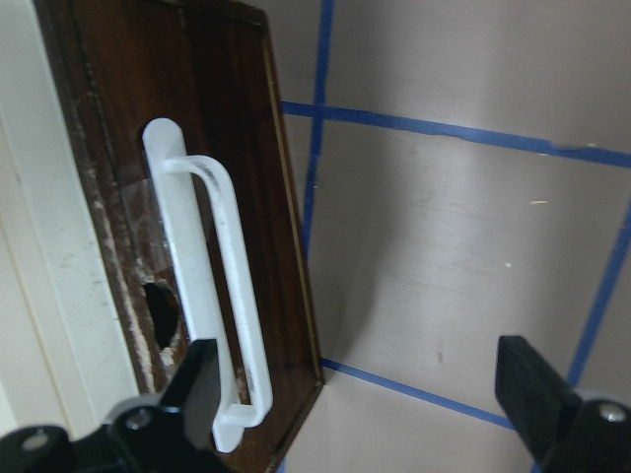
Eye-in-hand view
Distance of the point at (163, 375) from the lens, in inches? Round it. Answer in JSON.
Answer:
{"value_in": 9}
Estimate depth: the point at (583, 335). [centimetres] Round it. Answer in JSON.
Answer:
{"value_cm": 35}
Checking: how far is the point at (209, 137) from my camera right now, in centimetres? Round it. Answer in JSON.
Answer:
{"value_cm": 28}
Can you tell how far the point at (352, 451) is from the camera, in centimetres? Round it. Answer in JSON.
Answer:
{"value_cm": 47}
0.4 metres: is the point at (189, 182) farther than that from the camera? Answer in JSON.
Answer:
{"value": false}
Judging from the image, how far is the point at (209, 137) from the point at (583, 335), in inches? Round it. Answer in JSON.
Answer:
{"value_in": 12}
